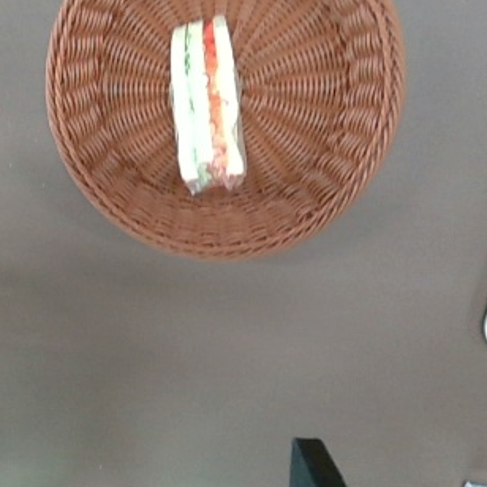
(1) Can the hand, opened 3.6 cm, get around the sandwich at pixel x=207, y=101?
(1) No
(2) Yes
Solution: (1) No
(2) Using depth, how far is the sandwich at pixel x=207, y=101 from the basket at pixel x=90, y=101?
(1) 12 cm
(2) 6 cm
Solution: (1) 12 cm
